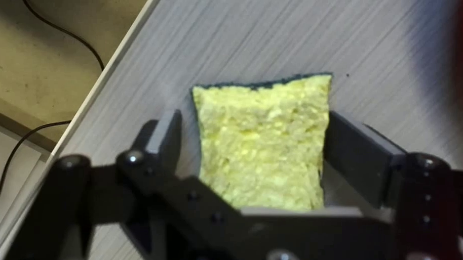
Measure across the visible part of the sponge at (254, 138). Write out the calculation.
Real size ≈ 5.0 cm
Edge pixels: (199, 135), (323, 143)
Apparent size = √((323 − 199)² + (143 − 135)²) = 124 px
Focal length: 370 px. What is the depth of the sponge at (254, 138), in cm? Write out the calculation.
Depth = focal length × real size / apparent size = 370 × 5.0 / 124 = 14.9 cm
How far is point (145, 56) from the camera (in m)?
0.147
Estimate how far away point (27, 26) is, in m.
1.139
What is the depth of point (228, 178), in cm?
15.2
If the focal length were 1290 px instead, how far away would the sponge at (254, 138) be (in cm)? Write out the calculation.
Depth = focal length × real size / apparent size = 1290 × 5.0 / 124 = 52.0 cm
